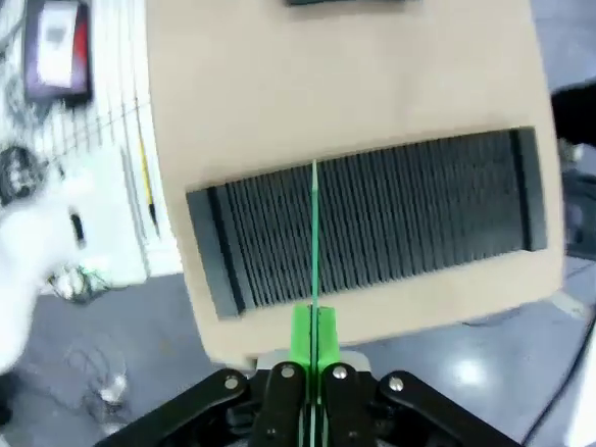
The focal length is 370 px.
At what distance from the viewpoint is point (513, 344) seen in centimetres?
146.9

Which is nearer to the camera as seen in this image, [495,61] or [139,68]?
[495,61]

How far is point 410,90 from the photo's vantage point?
465 mm

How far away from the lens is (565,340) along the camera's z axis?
1.464 m

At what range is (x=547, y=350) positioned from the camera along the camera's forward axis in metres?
1.473

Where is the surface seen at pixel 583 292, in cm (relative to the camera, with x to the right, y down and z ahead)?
(139.3, 33.1, 137.1)

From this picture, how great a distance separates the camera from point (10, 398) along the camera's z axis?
164.3cm

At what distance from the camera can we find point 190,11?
0.452 meters

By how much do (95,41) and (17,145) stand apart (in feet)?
0.910

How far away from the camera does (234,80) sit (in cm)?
47.0

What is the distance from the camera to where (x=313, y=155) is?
1.589 feet

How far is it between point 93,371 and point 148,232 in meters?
1.396

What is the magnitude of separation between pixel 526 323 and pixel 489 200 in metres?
1.378

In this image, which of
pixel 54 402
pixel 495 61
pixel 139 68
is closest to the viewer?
pixel 495 61

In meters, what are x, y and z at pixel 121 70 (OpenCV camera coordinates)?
(-0.337, -0.292, 0.600)

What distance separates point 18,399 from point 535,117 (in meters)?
2.771

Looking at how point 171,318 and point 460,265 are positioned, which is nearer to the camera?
point 460,265

